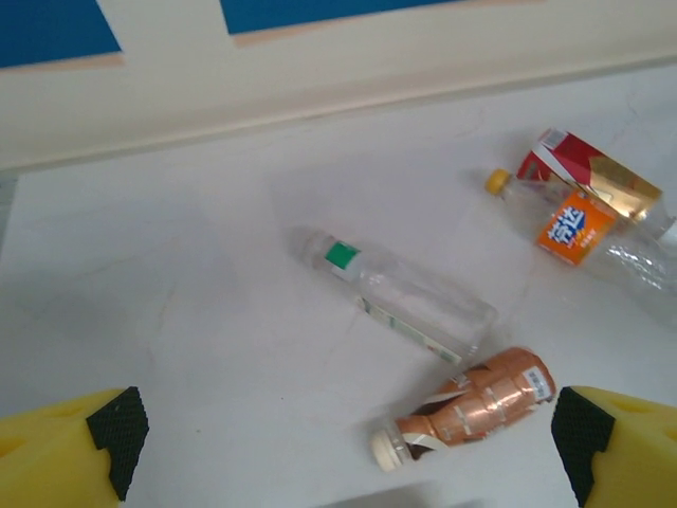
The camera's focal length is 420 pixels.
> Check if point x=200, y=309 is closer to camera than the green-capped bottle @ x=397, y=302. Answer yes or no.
No.
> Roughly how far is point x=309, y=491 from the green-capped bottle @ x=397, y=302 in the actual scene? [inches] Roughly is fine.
7
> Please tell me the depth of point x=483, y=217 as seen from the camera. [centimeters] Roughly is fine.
50
